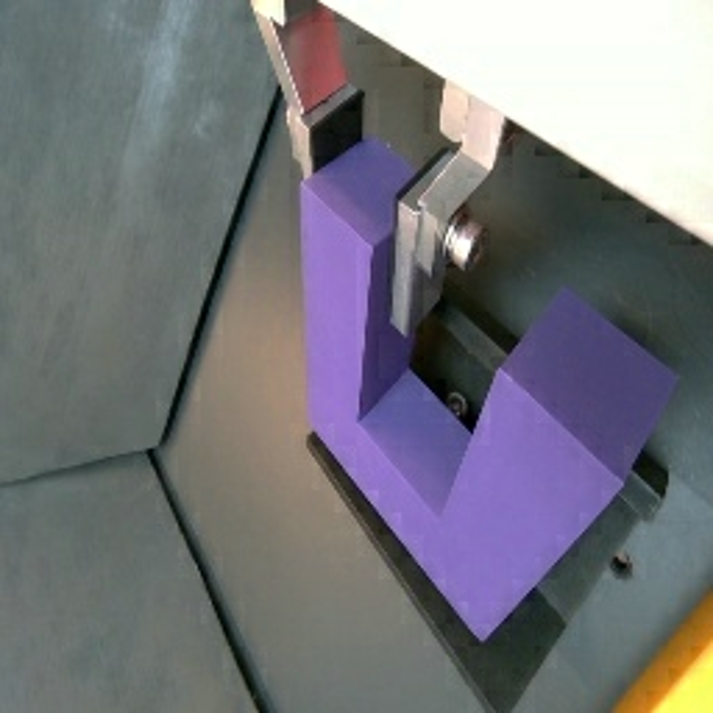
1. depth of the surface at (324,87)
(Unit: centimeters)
Roughly 12.7 cm.
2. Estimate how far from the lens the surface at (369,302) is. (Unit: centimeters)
About 12.9 cm.
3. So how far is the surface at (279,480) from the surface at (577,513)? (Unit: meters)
Best guess: 0.209 m.
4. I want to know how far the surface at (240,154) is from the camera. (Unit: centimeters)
29.6 cm from the camera.
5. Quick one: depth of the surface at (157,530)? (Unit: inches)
Approximately 13.4 in.
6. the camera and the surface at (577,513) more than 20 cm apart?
No
